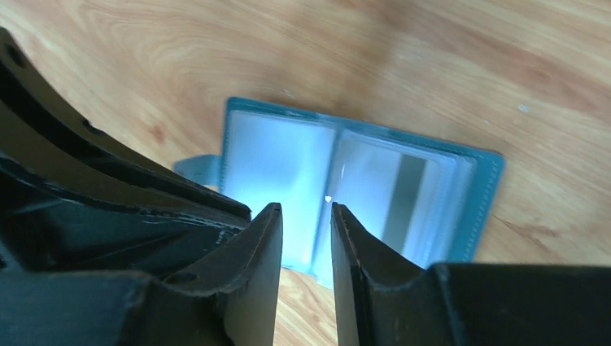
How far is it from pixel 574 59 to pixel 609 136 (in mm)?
36

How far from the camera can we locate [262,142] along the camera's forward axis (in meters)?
0.213

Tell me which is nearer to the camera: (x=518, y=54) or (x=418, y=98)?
(x=518, y=54)

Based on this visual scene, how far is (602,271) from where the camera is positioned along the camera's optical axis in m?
0.034

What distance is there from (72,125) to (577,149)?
8.09 inches

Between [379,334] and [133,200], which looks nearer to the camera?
[379,334]

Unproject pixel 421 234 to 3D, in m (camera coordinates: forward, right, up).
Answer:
(0.181, 0.060, -0.032)

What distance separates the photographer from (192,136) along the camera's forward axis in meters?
0.264

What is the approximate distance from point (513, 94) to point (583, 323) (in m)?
0.158

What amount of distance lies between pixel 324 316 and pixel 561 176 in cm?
16.1

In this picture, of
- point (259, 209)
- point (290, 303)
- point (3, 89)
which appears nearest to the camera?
point (3, 89)

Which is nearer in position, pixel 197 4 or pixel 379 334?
pixel 379 334

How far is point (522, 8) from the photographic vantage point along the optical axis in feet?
0.507

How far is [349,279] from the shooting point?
7.7 centimetres

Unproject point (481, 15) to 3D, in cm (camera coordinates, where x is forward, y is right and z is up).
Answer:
(16.2, 8.3, 7.4)

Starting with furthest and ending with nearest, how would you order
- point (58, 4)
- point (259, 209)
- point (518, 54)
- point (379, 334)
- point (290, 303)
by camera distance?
point (58, 4), point (290, 303), point (259, 209), point (518, 54), point (379, 334)

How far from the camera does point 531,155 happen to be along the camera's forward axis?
6.41 inches

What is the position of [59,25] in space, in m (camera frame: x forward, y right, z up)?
(0.317, -0.226, 0.136)

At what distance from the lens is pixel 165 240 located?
0.454 ft

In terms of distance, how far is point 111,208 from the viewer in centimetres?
11.1

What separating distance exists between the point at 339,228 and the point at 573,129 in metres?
0.122

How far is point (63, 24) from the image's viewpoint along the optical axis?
1.029 ft

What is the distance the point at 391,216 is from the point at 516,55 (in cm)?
9.6
